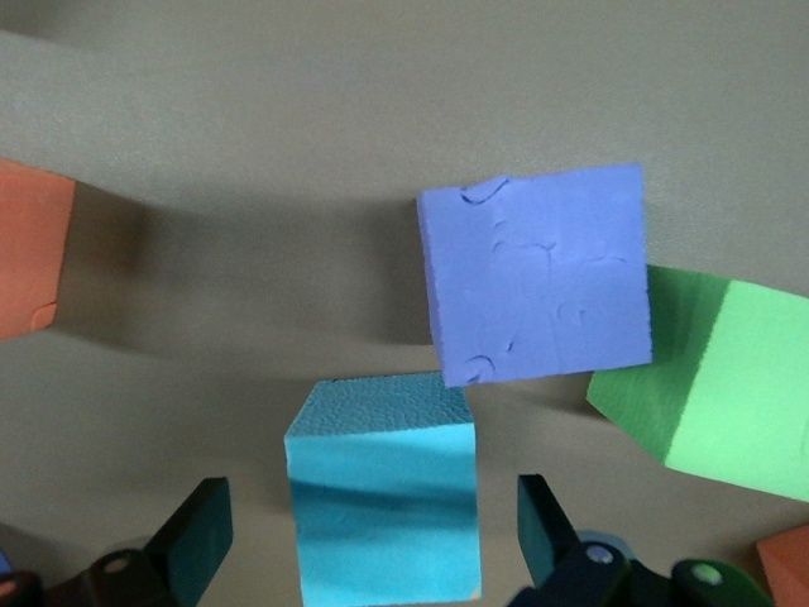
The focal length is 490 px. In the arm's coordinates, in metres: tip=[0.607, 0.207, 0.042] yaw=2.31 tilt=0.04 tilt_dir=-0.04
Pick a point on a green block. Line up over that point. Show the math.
Green block: pixel (717, 407)
Spot straight below the gripper: (375, 483)
Gap right in the picture ≈ 0.103 m
Gap up in the picture ≈ 0.030 m
Picture right, in the arm's axes = (cos(yaw), sin(yaw)) = (cos(2.31), sin(2.31)) = (-0.674, 0.739)
Picture up, in the arm's axes = (-sin(yaw), cos(yaw)) = (-0.739, -0.674)
Move = gap right * picture right + gap up * picture up = 0.103 * (-0.674, 0.739) + 0.030 * (-0.739, -0.674) = (-0.092, 0.056) m
Target = tip + move = (0.607, 0.207) + (-0.092, 0.056) = (0.515, 0.263) m
Distance to move = sqrt((-0.092)^2 + 0.056^2) = 0.108 m
Lined up before the move (within 0.02 m)? 0.108 >= 0.02, so no
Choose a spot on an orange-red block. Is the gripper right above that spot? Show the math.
Orange-red block: pixel (34, 196)
Spot straight below the gripper: (375, 483)
Gap right in the picture ≈ -0.123 m
Gap up in the picture ≈ 0.099 m
Picture right, in the arm's axes = (cos(yaw), sin(yaw)) = (cos(2.31), sin(2.31)) = (-0.674, 0.739)
Picture up, in the arm's axes = (-sin(yaw), cos(yaw)) = (-0.739, -0.674)
Move = gap right * picture right + gap up * picture up = -0.123 * (-0.674, 0.739) + 0.099 * (-0.739, -0.674) = (0.010, -0.158) m
Target = tip + move = (0.607, 0.207) + (0.010, -0.158) = (0.617, 0.049) m
Distance to move = sqrt(0.010^2 + (-0.158)^2) = 0.158 m
Lined up (within 0.02 m)? 0.158 >= 0.02, so no
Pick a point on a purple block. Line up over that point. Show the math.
Purple block: pixel (535, 259)
Spot straight below the gripper: (375, 483)
Gap right in the picture ≈ 0.048 m
Gap up in the picture ≈ 0.075 m
Picture right, in the arm's axes = (cos(yaw), sin(yaw)) = (cos(2.31), sin(2.31)) = (-0.674, 0.739)
Picture up, in the arm's axes = (-sin(yaw), cos(yaw)) = (-0.739, -0.674)
Move = gap right * picture right + gap up * picture up = 0.048 * (-0.674, 0.739) + 0.075 * (-0.739, -0.674) = (-0.088, -0.015) m
Target = tip + move = (0.607, 0.207) + (-0.088, -0.015) = (0.519, 0.192) m
Distance to move = sqrt((-0.088)^2 + (-0.015)^2) = 0.089 m
Lined up before the move (within 0.02 m)? 0.089 >= 0.02, so no
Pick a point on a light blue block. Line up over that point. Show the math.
Light blue block: pixel (381, 448)
Spot straight below the gripper: (375, 483)
Gap right in the picture ≈ 0.003 m
Gap up in the picture ≈ 0.018 m
Picture right, in the arm's axes = (cos(yaw), sin(yaw)) = (cos(2.31), sin(2.31)) = (-0.674, 0.739)
Picture up, in the arm's axes = (-sin(yaw), cos(yaw)) = (-0.739, -0.674)
Move = gap right * picture right + gap up * picture up = 0.003 * (-0.674, 0.739) + 0.018 * (-0.739, -0.674) = (-0.015, -0.010) m
Target = tip + move = (0.607, 0.207) + (-0.015, -0.010) = (0.592, 0.197) m
Distance to move = sqrt((-0.015)^2 + (-0.010)^2) = 0.018 m
Lined up before the move (within 0.02 m)? 0.018 < 0.02, so yes
